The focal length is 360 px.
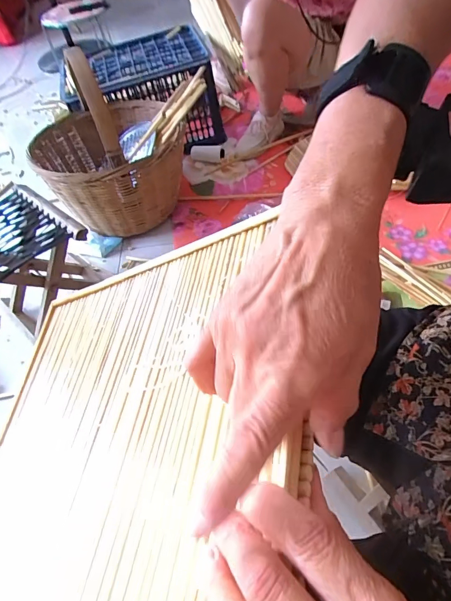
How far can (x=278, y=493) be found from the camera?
17.2 centimetres

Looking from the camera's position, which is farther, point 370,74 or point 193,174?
point 193,174

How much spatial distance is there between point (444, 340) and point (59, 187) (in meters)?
0.845

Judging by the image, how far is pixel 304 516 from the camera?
0.523ft

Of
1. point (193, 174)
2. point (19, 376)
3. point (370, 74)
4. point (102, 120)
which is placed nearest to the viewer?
point (370, 74)

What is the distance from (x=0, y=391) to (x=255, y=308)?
0.823 m

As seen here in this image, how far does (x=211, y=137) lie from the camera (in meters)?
1.222

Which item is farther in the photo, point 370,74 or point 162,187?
point 162,187

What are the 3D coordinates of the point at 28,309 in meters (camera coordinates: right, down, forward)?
(-0.503, 0.022, 0.931)

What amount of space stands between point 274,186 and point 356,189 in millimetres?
964

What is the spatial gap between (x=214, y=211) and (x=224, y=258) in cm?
73.5

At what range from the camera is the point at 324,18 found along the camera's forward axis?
1.034 metres

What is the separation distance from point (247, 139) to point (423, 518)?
1145 mm

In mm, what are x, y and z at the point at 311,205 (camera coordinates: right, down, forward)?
(44, -48, 186)

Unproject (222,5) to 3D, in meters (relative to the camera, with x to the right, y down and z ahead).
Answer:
(-0.006, -0.707, 0.871)

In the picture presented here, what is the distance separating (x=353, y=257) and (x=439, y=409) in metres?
0.173

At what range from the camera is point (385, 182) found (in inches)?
7.28

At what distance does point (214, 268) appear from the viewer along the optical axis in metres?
0.356

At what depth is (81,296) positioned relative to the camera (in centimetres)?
51.4

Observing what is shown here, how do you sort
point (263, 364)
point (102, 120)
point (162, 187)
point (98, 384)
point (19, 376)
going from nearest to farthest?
point (263, 364), point (98, 384), point (102, 120), point (19, 376), point (162, 187)

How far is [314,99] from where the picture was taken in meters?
1.335

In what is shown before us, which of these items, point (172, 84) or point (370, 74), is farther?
point (172, 84)

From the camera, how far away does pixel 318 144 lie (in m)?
0.200
